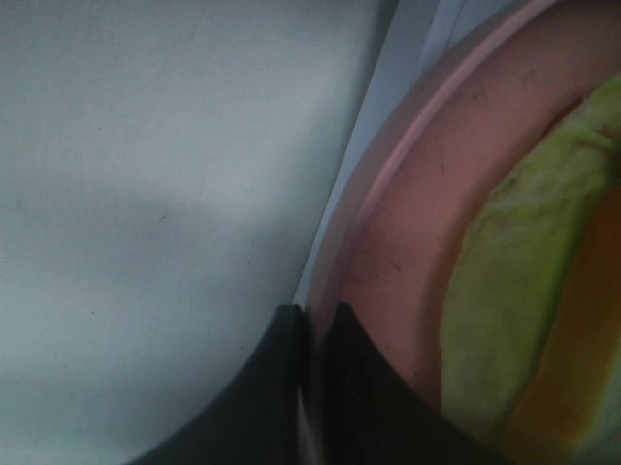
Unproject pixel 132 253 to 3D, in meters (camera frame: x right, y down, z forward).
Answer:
(-0.068, 0.015, 0.186)

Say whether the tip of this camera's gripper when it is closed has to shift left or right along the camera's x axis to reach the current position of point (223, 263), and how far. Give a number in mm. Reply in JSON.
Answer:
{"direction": "left", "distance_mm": 36}

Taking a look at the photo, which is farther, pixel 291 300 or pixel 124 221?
pixel 291 300

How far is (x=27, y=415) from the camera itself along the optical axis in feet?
0.60

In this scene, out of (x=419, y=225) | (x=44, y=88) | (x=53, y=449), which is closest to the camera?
(x=419, y=225)

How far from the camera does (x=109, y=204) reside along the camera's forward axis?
179mm

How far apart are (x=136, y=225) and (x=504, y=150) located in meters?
0.13

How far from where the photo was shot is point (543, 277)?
5.26 inches

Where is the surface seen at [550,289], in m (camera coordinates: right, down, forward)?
(0.066, 0.021, 0.134)

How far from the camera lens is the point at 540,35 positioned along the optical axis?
0.12 m

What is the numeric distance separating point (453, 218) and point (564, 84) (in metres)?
0.04

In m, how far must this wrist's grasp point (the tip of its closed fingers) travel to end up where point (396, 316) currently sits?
0.03

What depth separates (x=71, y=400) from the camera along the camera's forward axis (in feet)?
0.62

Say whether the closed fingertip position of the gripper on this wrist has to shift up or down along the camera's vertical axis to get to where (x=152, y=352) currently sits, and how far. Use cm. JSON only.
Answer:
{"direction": "down", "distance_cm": 2.5}

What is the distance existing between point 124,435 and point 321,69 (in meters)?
0.17

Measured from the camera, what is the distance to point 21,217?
16.9 centimetres

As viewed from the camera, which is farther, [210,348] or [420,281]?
[210,348]

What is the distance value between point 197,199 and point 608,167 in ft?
0.45

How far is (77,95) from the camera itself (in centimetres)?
16.8

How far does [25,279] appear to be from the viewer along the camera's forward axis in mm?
173

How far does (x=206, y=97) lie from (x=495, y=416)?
5.71 inches

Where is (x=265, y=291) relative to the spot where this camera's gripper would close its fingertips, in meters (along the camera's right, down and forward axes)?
(-0.020, 0.003, 0.091)

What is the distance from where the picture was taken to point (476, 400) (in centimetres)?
14.0

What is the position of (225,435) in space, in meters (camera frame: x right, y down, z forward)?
(-0.011, 0.030, 0.065)

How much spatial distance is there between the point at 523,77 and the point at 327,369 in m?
0.09

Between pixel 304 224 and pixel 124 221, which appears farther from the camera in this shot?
pixel 304 224

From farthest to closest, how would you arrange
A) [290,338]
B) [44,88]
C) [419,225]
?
[44,88] > [419,225] > [290,338]
